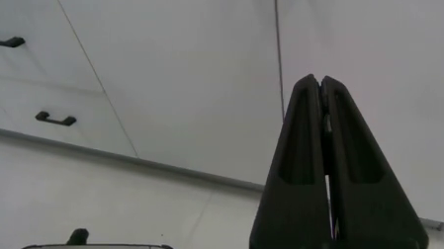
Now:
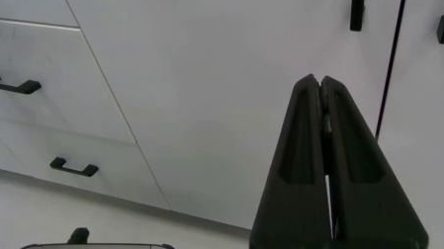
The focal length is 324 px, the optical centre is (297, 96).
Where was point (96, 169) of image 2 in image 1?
[74, 120]
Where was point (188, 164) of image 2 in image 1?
[146, 108]
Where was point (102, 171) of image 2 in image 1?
[79, 121]
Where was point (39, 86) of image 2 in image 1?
[22, 41]
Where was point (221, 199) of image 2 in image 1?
[175, 141]
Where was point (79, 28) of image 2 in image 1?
out of view
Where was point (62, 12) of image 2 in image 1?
out of view
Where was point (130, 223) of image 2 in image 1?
[105, 174]
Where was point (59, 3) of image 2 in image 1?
out of view
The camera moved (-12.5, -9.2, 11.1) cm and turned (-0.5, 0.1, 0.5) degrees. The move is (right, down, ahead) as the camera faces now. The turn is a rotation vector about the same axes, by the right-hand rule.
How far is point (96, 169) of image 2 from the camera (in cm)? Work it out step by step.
Match in image 1: (74, 120)
Lens distortion: small
Without the rotation = (74, 120) rotated by (0.5, -0.1, -0.5) degrees = (74, 119)
Disparity in y = 119 - 169 = -50 px
Pixels from centre = 119 - 96 = 23 px
Depth = (focal length × move down - pixels from centre × move ahead) / disparity = (324 × (-9.2) - 23 × 11.1) / (-50) = (-2980.8 - 255.3) / (-50) = -3236.1 / (-50) = 64.7 cm
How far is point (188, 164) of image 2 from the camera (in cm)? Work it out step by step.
Match in image 1: (146, 108)
Lens distortion: small
Without the rotation = (146, 108) rotated by (0.5, -0.1, -0.5) degrees = (145, 106)
Disparity in y = 106 - 164 = -58 px
Pixels from centre = 106 - 96 = 10 px
Depth = (focal length × move down - pixels from centre × move ahead) / disparity = (324 × (-9.2) - 10 × 11.1) / (-58) = (-2980.8 - 111) / (-58) = -3091.8 / (-58) = 53.3 cm
